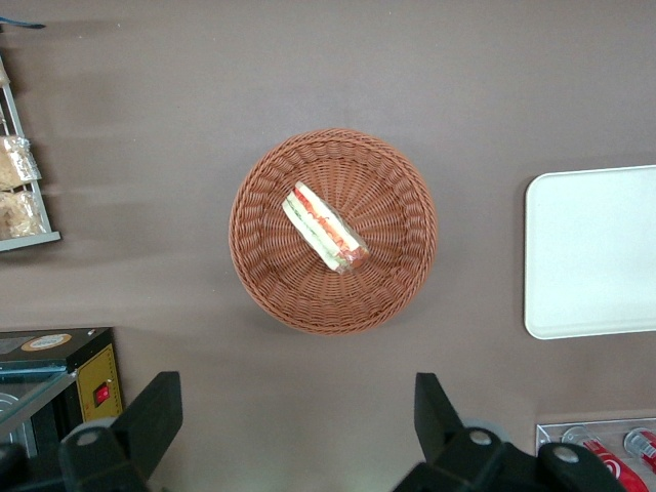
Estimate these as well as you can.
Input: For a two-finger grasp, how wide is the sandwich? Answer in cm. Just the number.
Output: 5.0
